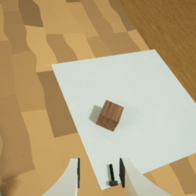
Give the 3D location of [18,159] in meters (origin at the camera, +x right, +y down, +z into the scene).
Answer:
(-0.129, 0.099, 0.355)

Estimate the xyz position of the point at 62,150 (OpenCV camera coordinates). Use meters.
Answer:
(-0.061, 0.091, 0.382)

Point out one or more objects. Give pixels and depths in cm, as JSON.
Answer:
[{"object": "bolt", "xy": [112, 177], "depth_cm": 36.5}, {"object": "cube", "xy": [109, 115], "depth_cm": 40.1}]

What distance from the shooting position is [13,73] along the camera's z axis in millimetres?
453

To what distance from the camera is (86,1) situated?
2.214 ft

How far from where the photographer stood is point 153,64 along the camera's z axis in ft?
1.864

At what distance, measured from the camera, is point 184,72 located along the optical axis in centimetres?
168.9

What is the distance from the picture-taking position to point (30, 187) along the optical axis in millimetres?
336

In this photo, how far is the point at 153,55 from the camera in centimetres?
59.1

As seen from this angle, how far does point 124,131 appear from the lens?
1.420 ft

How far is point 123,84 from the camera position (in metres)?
0.504
